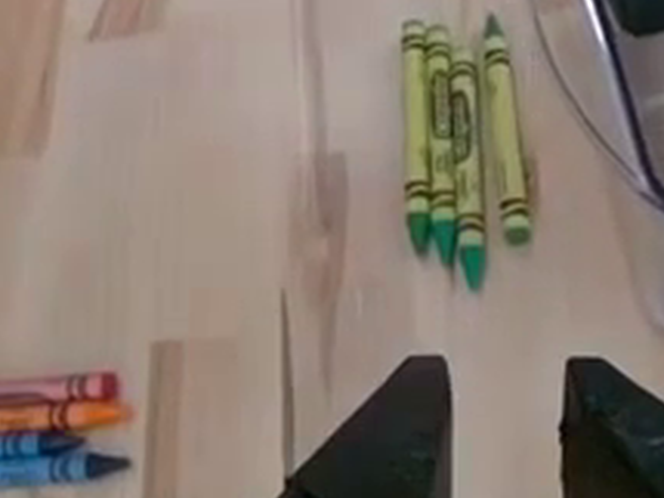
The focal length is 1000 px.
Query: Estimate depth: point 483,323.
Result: about 31.3 centimeters
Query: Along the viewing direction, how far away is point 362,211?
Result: about 34.0 centimeters
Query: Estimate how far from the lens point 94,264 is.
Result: about 35.3 centimeters
